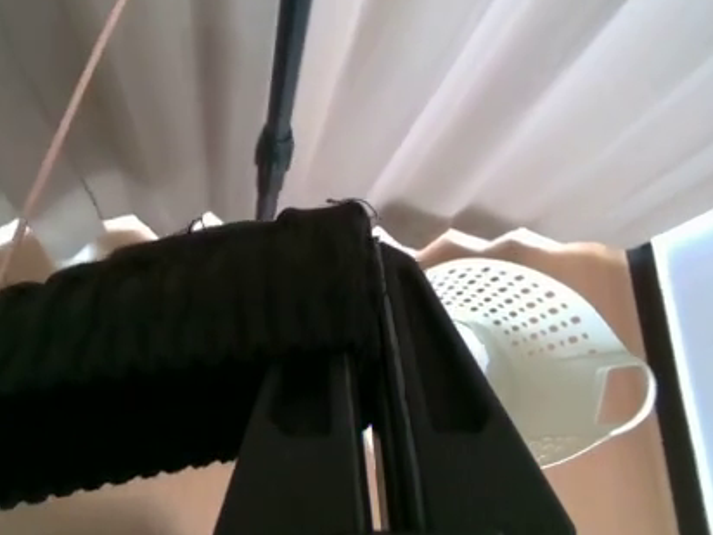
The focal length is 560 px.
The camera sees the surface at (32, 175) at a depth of 888 millimetres.
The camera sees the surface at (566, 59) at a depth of 775 millimetres.
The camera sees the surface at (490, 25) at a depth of 719 millimetres.
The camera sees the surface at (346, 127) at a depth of 935 millimetres.
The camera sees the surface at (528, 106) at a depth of 877 millimetres.
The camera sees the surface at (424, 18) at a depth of 696 millimetres.
